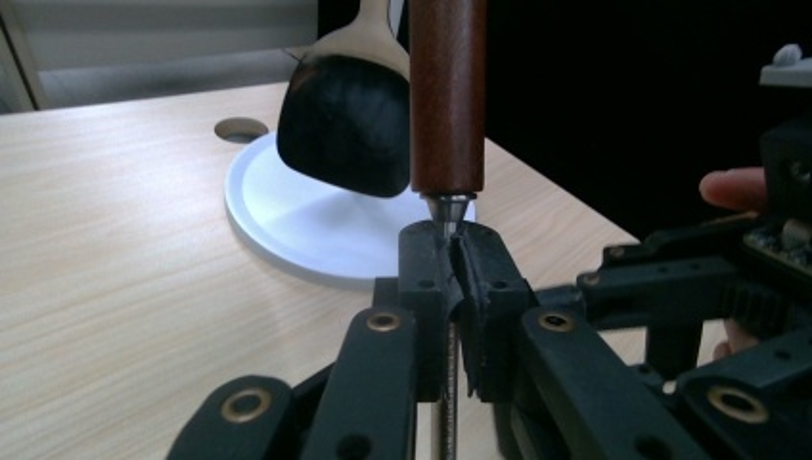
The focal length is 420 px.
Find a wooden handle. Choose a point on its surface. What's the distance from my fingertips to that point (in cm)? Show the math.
Where the fingertips would meet: at (444, 253), depth ≈ 11.2 cm
Wooden handle: at (447, 23), depth ≈ 9.9 cm
Forward = object depth − fingertip depth = 9.9 − 11.2 = -1.3 cm
Right of the fingertips ≈ 0.0 cm
Down from the fingertips ≈ -5.6 cm
Straight-line distance = √(forward² + right² + down²) = √((-1.3)² + 0.0² + (-5.6)²) = 5.7 cm
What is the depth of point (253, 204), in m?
0.309
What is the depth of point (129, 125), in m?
0.367
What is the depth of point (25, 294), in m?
0.232
